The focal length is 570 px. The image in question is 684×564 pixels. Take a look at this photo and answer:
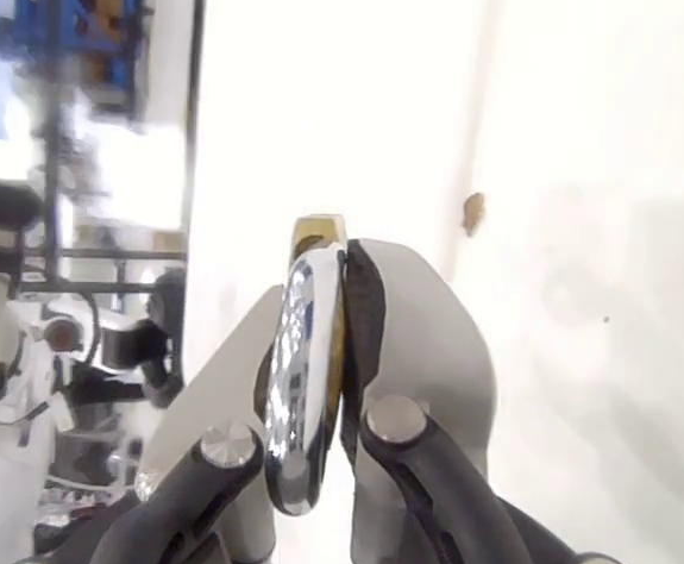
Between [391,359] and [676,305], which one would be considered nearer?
[391,359]

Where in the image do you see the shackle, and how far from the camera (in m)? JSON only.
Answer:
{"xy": [300, 375], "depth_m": 0.091}

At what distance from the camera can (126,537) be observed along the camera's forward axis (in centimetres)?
6.8

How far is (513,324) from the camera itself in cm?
17.2

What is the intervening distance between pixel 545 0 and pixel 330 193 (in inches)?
5.67

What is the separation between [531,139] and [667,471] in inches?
3.71

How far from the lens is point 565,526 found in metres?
0.152

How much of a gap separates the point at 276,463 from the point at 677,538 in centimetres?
9.8

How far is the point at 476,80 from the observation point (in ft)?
0.618

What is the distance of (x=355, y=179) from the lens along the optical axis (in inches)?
10.35

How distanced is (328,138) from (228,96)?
20.8cm

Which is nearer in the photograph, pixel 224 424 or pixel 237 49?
pixel 224 424

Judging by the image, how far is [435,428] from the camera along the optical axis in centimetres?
8.7

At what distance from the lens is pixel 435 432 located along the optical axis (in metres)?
0.086

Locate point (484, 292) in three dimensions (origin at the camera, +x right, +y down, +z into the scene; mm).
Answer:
(46, 3, 184)

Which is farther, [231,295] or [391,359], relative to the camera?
[231,295]

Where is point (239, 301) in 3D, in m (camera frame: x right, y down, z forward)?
(-0.076, 0.014, 0.431)

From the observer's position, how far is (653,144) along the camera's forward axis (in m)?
0.132
